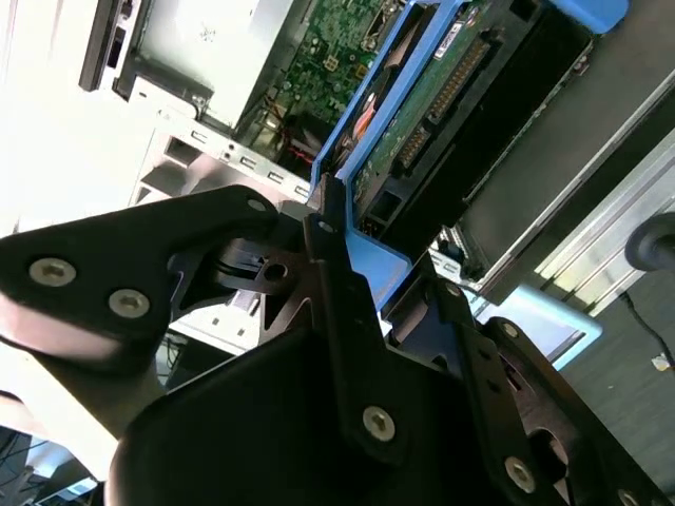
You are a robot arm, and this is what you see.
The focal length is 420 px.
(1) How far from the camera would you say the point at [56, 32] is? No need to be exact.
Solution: 265 mm
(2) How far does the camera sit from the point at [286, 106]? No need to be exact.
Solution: 427 mm
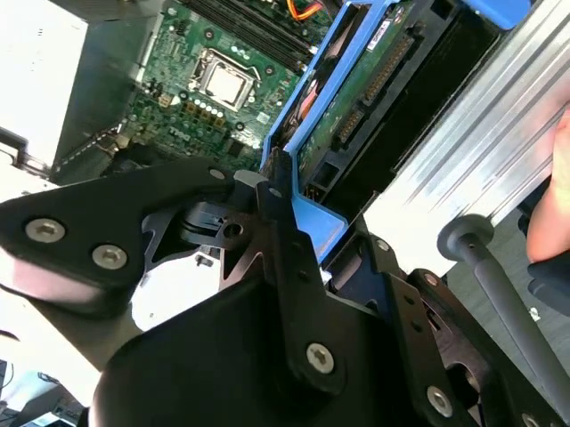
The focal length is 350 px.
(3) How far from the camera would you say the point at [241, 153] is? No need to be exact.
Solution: 449 mm
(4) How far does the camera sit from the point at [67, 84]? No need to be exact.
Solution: 273 mm
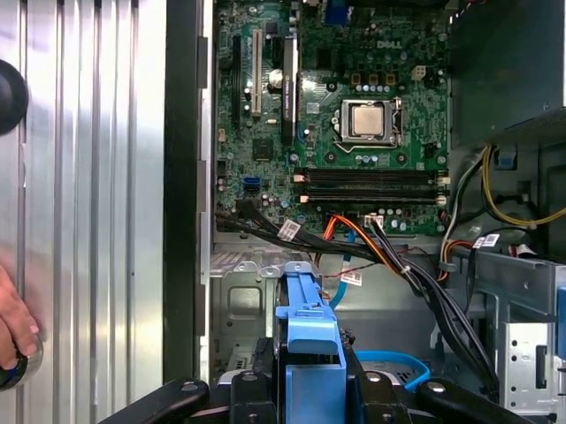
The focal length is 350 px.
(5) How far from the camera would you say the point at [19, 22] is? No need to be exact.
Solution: 376 mm
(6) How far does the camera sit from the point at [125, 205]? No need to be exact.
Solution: 380 mm
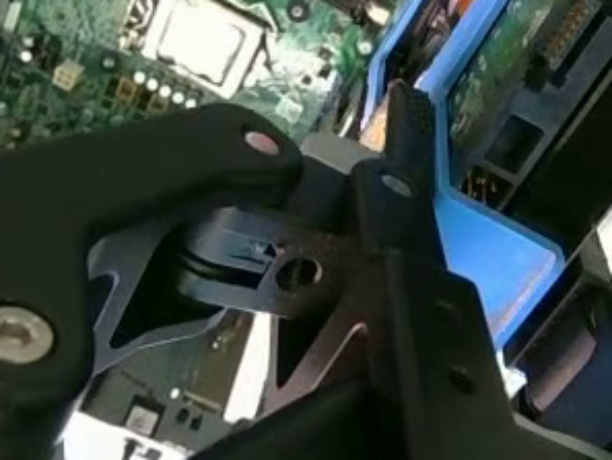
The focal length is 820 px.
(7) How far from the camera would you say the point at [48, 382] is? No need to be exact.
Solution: 70 mm
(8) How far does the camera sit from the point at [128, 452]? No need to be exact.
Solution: 369 mm
